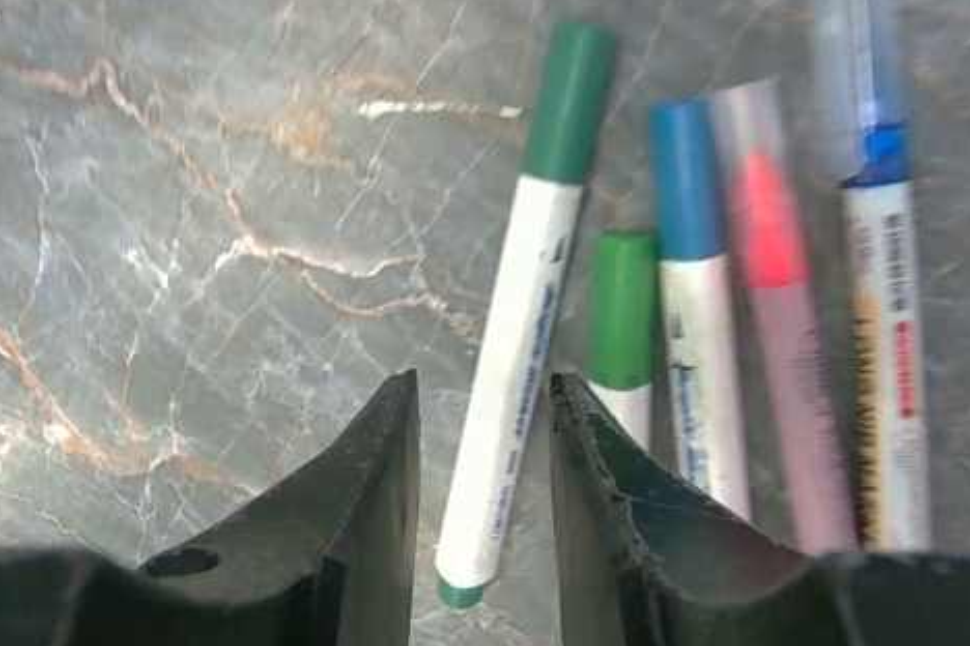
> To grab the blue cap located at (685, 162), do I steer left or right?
right
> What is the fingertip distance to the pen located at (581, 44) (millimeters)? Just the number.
69
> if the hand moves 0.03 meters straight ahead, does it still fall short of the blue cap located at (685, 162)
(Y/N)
Y.
